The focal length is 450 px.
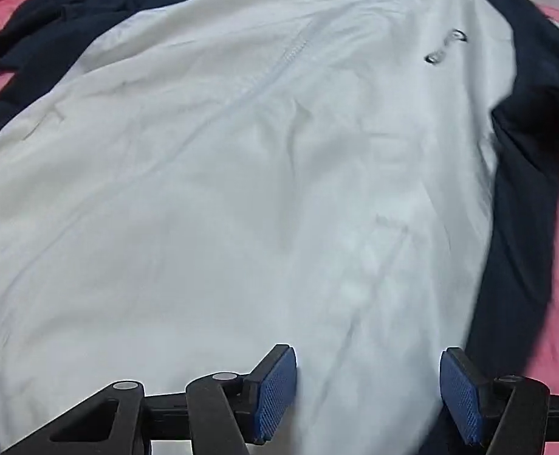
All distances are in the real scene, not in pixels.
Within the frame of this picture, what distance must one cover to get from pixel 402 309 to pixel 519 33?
10.13 inches

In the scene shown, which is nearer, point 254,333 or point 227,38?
point 254,333

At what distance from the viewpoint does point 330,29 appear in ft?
1.083

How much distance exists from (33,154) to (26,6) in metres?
0.348

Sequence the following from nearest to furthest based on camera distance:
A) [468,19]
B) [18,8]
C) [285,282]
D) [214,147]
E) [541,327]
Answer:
1. [541,327]
2. [285,282]
3. [214,147]
4. [468,19]
5. [18,8]

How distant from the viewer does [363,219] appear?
0.207 meters

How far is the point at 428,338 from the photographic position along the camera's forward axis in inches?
6.29

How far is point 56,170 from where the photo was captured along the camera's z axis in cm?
26.4

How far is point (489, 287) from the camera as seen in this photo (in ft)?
0.546

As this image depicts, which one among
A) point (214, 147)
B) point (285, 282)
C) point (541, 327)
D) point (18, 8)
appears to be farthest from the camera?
point (18, 8)

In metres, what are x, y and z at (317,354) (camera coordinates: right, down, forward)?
(0.013, 0.047, 0.163)

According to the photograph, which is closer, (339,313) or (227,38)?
(339,313)

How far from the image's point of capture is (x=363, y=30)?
1.061 feet

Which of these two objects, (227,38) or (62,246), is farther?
(227,38)

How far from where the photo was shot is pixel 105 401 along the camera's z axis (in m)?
0.086

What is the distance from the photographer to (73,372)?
16.5 centimetres

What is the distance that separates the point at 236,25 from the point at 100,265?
25.1cm

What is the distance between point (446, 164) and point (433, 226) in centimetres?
4.5

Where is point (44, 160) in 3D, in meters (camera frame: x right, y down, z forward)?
(-0.161, -0.046, 0.277)

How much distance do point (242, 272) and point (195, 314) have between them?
1.07 inches

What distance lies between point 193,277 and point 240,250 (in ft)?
0.079

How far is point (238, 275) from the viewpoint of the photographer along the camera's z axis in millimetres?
192

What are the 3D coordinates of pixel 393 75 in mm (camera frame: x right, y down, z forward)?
(72, -102, 285)
